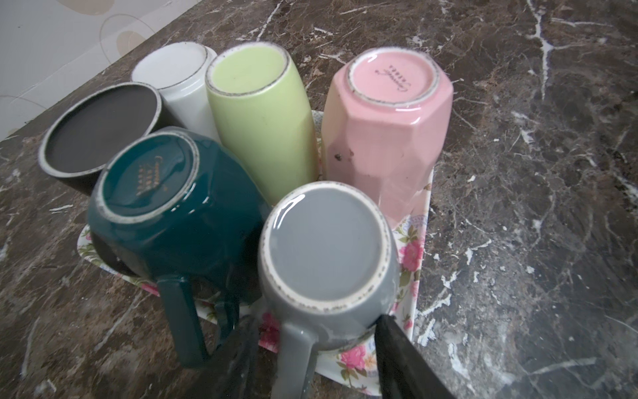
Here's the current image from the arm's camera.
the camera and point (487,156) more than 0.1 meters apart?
Yes
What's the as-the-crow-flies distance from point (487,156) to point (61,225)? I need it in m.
0.448 meters
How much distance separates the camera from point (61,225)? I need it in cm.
23.6 centimeters
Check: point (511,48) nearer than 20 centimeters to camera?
No
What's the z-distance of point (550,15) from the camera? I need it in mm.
320 millimeters
